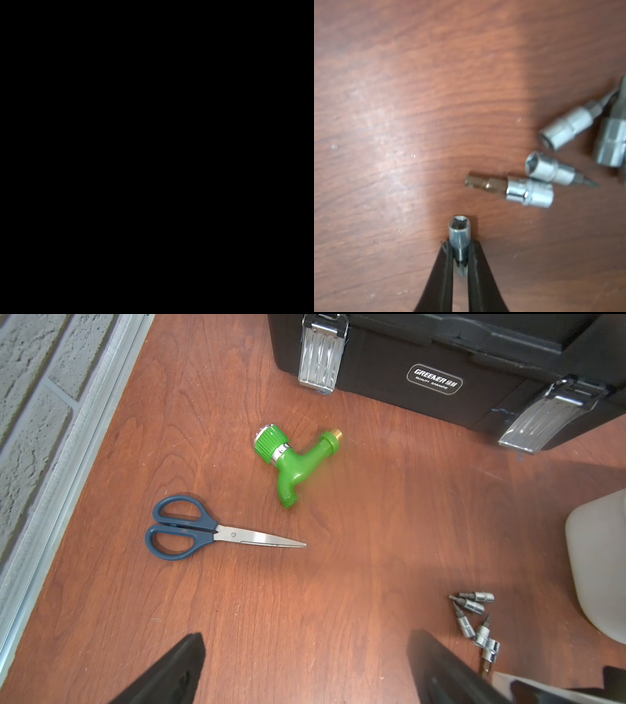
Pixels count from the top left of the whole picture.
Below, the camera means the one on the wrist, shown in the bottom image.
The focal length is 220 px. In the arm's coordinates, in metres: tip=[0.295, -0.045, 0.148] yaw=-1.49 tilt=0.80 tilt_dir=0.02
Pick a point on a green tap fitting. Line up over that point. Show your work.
Green tap fitting: at (294, 462)
Spot straight below the gripper: (300, 613)
Offset right in the picture ≈ -0.008 m
Offset up in the picture ≈ 0.147 m
Picture right, in the arm's axes = (cos(yaw), sin(yaw)) = (cos(-1.49), sin(-1.49)) = (0.081, -0.997)
Picture up, in the arm's axes = (-sin(yaw), cos(yaw)) = (0.997, 0.081)
Move = offset right · picture right + offset up · picture up = -0.008 · (0.081, -0.997) + 0.147 · (0.997, 0.081) = (0.146, 0.020) m
Target = tip + move = (0.295, -0.045) + (0.146, 0.020) = (0.441, -0.025) m
Distance to move = √(0.146² + 0.020²) = 0.147 m
Lined up before the move (within 0.02 m)? 0.147 ≥ 0.02, so no
